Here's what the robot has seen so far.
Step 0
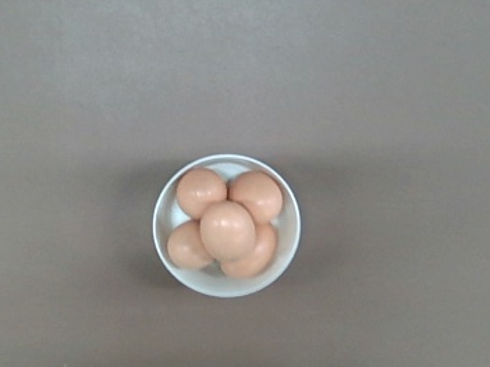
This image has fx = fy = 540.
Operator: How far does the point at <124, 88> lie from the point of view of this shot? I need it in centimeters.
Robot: 45.7
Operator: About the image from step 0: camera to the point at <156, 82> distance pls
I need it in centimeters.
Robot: 45.9
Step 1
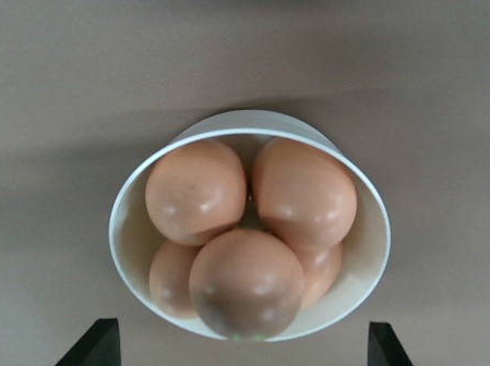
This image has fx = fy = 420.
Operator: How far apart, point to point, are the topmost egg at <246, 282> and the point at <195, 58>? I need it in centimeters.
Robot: 10.0
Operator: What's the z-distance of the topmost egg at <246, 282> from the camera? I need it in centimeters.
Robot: 15.9
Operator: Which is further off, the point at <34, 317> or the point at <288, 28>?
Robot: point at <34, 317>
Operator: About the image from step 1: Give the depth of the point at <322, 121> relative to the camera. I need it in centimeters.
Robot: 20.1
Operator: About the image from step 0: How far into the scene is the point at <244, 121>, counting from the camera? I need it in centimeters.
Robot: 47.1
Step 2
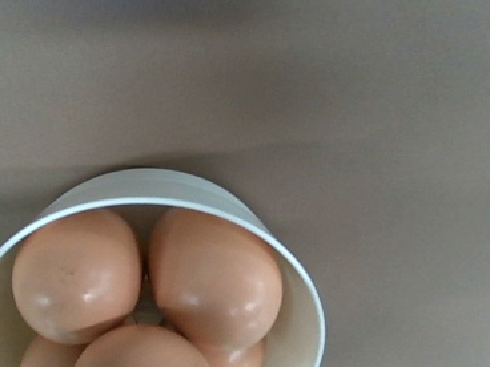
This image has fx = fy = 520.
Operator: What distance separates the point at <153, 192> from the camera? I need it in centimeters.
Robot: 15.5
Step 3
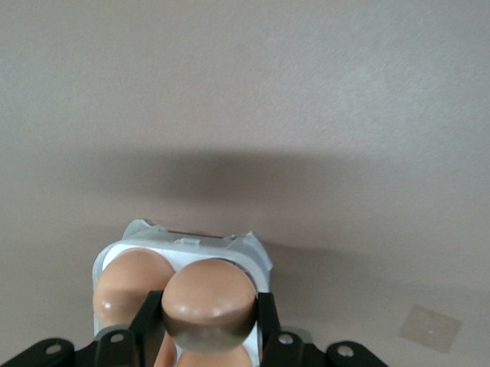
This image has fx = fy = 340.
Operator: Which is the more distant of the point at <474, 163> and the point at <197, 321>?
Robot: point at <474, 163>
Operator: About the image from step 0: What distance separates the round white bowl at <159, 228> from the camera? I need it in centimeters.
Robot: 44.6
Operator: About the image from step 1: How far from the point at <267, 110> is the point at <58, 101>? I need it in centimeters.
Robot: 9.8
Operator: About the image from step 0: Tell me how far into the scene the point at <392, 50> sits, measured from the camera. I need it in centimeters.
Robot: 47.0
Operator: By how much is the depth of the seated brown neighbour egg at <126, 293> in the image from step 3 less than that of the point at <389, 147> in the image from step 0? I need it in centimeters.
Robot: 32.2
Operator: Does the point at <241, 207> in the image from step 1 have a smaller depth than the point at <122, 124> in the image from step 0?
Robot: yes
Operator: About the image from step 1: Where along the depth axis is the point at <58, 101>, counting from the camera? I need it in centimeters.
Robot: 20.3
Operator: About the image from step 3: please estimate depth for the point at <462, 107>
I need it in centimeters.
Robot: 18.2
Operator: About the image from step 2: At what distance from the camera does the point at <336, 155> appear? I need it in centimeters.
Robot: 19.9
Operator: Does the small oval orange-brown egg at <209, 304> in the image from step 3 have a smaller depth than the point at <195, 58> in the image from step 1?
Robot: yes
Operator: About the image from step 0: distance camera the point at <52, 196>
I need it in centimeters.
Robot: 46.9
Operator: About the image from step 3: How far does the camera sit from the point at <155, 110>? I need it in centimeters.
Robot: 20.6
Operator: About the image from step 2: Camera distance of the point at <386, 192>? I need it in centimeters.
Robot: 20.9
